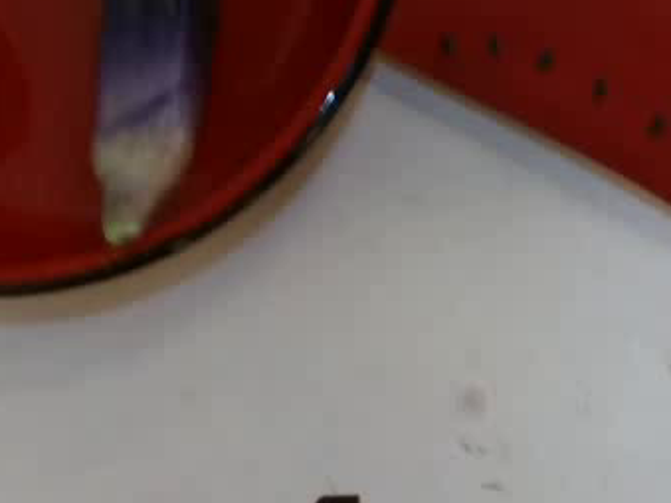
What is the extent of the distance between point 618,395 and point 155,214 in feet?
0.477

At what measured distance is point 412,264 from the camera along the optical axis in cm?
36.6

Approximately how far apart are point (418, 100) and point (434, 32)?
24 mm

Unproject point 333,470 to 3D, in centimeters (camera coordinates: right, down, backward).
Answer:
(-0.1, 6.6, -35.8)

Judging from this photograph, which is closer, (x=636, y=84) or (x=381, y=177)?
(x=636, y=84)

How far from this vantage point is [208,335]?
14.71 inches

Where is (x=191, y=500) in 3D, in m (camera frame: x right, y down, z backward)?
(-0.044, 0.076, -0.364)

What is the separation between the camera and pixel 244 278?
1.231 feet

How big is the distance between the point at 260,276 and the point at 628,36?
0.132 metres

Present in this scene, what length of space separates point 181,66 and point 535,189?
0.111m

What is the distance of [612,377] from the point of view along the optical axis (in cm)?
34.8

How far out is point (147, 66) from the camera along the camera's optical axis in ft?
1.169

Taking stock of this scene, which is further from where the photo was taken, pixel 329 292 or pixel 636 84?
pixel 329 292

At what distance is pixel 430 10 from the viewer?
35.6 centimetres

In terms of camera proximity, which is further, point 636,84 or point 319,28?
point 319,28

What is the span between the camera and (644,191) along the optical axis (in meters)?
0.357

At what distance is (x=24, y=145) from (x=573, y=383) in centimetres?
19.0

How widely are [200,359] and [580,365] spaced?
0.117m

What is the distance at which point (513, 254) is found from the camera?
0.361 meters

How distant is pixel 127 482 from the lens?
36.9 centimetres

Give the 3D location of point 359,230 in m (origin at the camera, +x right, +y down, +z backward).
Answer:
(0.007, -0.006, -0.371)
